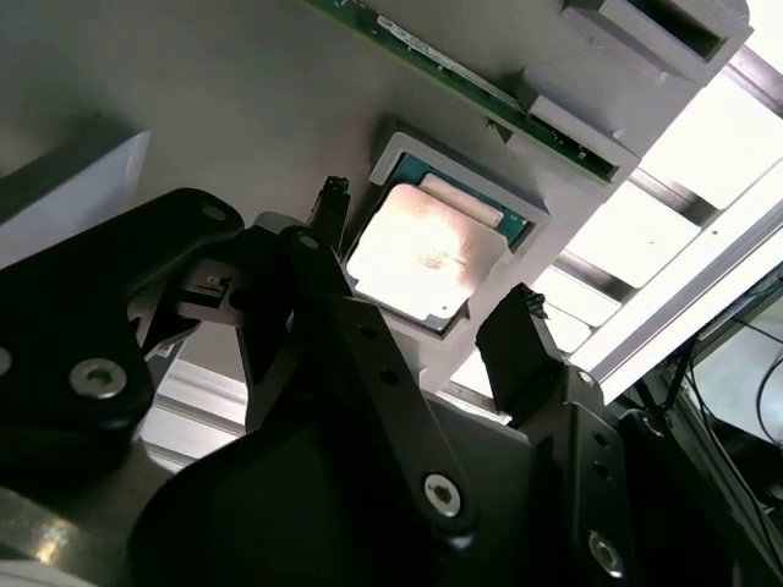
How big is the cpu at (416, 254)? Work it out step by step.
Real size ≈ 4.3 cm
Endpoints: (367, 225), (475, 290)
Size in pixels = √((475 - 367)² + (290 - 225)²) = 126 px
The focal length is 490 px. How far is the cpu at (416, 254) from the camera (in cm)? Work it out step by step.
Depth = focal length × real size / size in pixels = 490 × 4.3 / 126 = 16.7 cm
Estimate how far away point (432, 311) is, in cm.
17.3
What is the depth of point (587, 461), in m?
0.084
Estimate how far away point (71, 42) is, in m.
0.139
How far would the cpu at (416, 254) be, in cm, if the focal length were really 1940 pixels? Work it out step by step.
Depth = focal length × real size / size in pixels = 1940 × 4.3 / 126 = 66.2 cm
